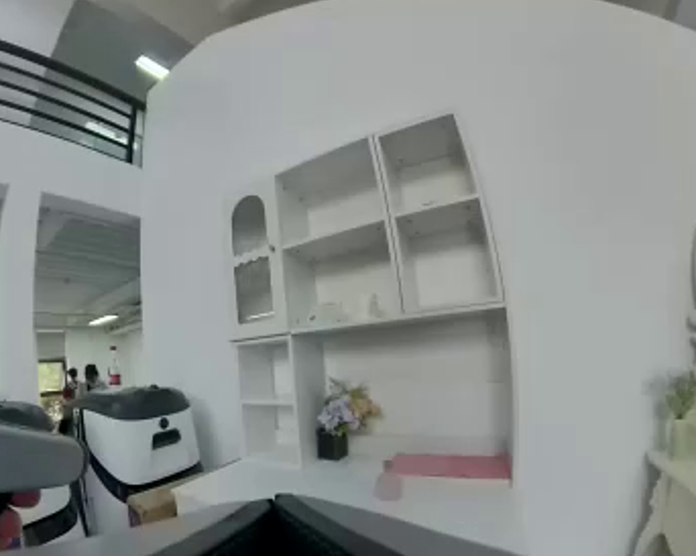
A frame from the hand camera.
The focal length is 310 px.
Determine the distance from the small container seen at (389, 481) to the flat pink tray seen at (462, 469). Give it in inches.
Between the small container seen at (389, 481) and the flat pink tray seen at (462, 469), the distance is 10.0 inches.
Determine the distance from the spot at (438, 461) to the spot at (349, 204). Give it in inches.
Between the spot at (438, 461) and the spot at (349, 204), the distance is 43.8 inches.
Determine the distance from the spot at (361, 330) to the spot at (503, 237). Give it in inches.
Between the spot at (361, 330) and the spot at (503, 237), the distance is 25.5 inches.
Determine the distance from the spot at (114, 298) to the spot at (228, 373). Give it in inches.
Between the spot at (114, 298) and the spot at (228, 373), the distance is 110.3 inches.
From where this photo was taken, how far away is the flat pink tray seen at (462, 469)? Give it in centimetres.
From where the picture was taken, the flat pink tray seen at (462, 469) is about 89.3 centimetres away.
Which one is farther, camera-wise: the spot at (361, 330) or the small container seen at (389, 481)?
Looking at the spot at (361, 330) and the small container seen at (389, 481), the one further back is the spot at (361, 330).
